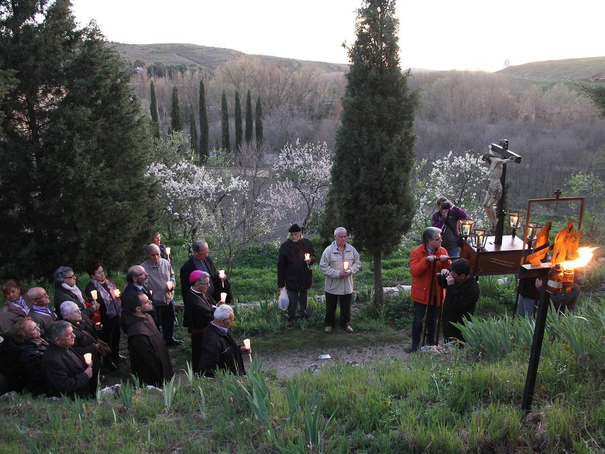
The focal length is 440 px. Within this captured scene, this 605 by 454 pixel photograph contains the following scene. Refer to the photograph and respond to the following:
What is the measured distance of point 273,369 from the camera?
520 cm

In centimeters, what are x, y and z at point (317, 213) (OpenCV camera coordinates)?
(55, -49, 1644)

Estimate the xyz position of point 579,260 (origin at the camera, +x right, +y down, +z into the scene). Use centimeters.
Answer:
(170, 21, 270)

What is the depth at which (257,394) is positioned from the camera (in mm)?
3138

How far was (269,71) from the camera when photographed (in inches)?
2443

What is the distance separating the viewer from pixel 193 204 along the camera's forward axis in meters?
14.9

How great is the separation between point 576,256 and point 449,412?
4.46 feet

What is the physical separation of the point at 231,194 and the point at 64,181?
9.55m

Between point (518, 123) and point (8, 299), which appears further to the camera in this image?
point (518, 123)

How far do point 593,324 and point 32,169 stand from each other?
7.91m

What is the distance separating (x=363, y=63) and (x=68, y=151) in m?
5.22

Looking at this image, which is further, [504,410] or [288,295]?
[288,295]

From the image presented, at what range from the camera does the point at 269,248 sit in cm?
1573

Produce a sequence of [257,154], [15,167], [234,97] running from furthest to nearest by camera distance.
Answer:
[234,97], [257,154], [15,167]

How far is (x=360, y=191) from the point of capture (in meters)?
7.94

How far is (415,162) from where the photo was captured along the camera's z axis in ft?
29.3

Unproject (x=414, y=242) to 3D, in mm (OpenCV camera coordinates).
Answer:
(4364, 611, 17207)

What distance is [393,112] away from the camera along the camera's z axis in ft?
25.7

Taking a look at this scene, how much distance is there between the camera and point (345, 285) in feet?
23.4

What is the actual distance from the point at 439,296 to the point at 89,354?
4292mm

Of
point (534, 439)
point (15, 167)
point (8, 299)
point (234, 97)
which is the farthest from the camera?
point (234, 97)

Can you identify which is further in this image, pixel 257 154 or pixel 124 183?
pixel 257 154

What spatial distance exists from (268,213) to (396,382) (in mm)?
15561
